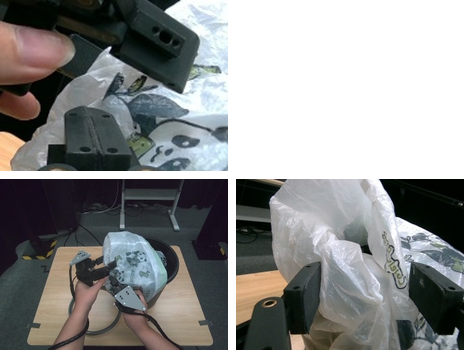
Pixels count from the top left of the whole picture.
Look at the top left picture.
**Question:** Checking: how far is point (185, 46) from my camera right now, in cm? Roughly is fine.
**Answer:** 12

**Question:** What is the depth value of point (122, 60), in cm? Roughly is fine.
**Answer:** 11

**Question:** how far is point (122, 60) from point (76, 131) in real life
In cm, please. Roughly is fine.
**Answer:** 3

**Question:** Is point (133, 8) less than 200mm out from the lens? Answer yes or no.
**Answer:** Yes

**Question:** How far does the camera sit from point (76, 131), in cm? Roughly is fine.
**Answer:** 11

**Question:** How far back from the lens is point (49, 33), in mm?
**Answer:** 79

